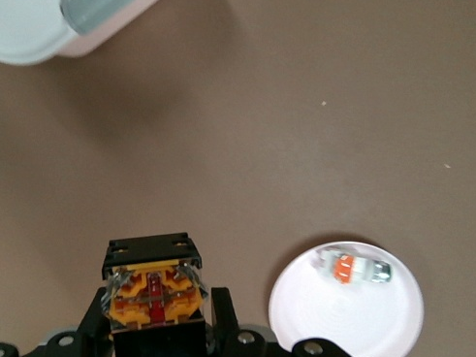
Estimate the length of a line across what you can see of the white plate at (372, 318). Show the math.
Real size ~ 18.5 cm
Opposite edges: (276, 283), (422, 322)
Size in the image = sqrt((422 - 276)**2 + (322 - 283)**2) = 151 px
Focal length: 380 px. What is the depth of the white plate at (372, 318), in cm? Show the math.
Depth = focal length * real size / size in the image = 380 * 18.5 / 151 = 46.6 cm
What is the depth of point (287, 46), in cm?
44.5
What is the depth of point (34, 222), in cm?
50.1
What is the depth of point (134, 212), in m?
0.49
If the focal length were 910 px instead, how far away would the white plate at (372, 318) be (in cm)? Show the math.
Depth = focal length * real size / size in the image = 910 * 18.5 / 151 = 111.5 cm
